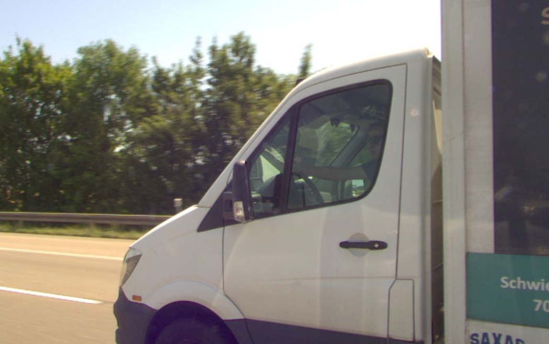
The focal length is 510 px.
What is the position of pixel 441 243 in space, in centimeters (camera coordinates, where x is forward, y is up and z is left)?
(264, -34, -82)

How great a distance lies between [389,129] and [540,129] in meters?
0.69

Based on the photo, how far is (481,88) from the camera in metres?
3.13

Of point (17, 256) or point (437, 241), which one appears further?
point (17, 256)

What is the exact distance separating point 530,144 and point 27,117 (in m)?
25.9

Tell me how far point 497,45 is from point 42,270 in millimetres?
9442

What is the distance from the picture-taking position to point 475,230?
2.58m

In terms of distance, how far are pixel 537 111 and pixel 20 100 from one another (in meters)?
25.7

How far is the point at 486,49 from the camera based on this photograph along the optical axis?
8.88 ft

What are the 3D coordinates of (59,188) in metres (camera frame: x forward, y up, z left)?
(23.20, -0.73, 10.06)

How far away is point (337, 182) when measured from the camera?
116 inches

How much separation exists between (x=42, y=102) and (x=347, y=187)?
86.6 feet

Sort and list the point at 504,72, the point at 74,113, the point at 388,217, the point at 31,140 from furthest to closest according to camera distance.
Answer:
the point at 31,140 → the point at 74,113 → the point at 504,72 → the point at 388,217

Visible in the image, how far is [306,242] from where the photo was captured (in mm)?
2971

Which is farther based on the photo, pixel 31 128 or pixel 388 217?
pixel 31 128

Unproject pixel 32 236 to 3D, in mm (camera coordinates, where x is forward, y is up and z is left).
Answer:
(17354, -2203, 8547)

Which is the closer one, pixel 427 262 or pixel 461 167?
pixel 427 262

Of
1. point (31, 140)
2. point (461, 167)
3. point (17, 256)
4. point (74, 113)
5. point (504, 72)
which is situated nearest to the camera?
point (504, 72)

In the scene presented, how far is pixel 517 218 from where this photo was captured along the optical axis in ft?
8.24

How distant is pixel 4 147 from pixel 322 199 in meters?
26.0

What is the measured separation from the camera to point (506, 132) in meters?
2.84

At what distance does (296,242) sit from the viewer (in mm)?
3004

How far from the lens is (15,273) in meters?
9.24
